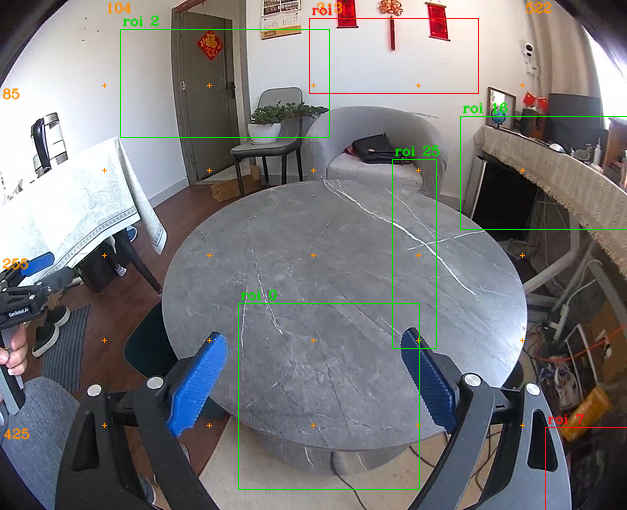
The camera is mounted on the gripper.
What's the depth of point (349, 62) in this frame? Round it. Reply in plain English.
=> Looking through the camera, point (349, 62) is about 119 centimeters away.
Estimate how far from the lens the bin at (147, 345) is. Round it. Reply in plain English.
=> From the lens, the bin at (147, 345) is about 51 centimeters away.
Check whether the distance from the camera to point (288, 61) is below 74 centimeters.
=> No
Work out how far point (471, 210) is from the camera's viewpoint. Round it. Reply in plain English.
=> Relative to the camera, point (471, 210) sits at a depth of 134 centimeters.
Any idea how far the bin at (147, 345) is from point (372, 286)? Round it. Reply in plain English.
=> Between the bin at (147, 345) and point (372, 286), the distance is 60 centimeters.
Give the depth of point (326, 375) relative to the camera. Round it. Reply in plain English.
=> Looking through the camera, point (326, 375) is about 17 centimeters away.
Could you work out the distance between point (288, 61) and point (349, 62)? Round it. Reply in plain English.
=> In the real scene, point (288, 61) and point (349, 62) are separated by 45 centimeters, point to point.
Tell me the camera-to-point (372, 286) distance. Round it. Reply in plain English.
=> The camera sees point (372, 286) at a depth of 24 centimeters.
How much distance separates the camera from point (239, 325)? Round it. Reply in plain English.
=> Looking through the camera, point (239, 325) is about 21 centimeters away.
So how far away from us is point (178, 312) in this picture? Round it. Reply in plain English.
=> The range from the camera to point (178, 312) is 22 centimeters.
